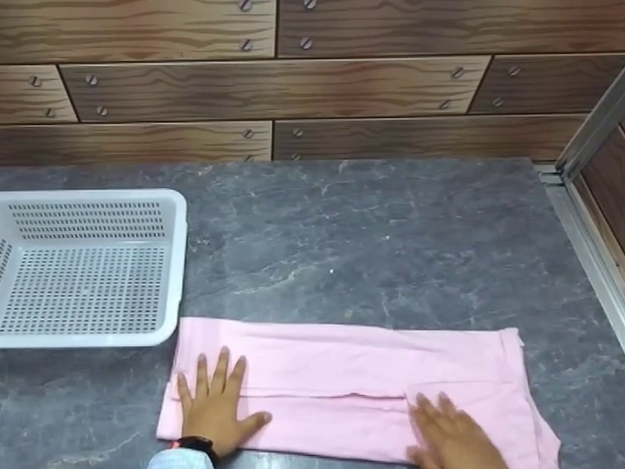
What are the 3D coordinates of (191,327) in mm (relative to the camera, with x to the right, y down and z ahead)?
(-187, 144, 714)

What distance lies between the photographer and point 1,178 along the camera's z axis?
2.813 ft

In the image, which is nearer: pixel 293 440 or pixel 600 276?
pixel 293 440

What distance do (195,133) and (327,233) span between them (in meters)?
0.31

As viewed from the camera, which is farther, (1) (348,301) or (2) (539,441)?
(1) (348,301)

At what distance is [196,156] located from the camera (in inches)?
36.30

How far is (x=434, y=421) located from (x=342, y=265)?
28.3 centimetres

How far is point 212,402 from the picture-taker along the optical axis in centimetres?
63.2

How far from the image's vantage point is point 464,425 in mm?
642

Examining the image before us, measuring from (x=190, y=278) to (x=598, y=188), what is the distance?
2.596 ft

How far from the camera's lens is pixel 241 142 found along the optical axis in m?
0.90

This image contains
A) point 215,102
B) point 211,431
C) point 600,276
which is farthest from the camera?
point 600,276

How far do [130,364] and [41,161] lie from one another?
0.47 metres

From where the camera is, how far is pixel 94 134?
83.7 cm

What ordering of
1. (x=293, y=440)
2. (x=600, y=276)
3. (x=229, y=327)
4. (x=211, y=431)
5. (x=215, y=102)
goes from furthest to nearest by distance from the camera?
(x=600, y=276), (x=215, y=102), (x=229, y=327), (x=293, y=440), (x=211, y=431)

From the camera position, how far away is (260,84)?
78.9cm

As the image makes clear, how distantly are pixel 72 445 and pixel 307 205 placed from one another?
543 millimetres

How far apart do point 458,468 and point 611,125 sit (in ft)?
2.28

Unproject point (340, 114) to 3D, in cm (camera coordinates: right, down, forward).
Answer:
(4.9, -21.7, 86.7)

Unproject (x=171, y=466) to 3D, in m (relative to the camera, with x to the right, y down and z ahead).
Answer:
(-0.156, 0.257, 0.507)

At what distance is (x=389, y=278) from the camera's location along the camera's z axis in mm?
817

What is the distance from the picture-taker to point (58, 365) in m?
0.67
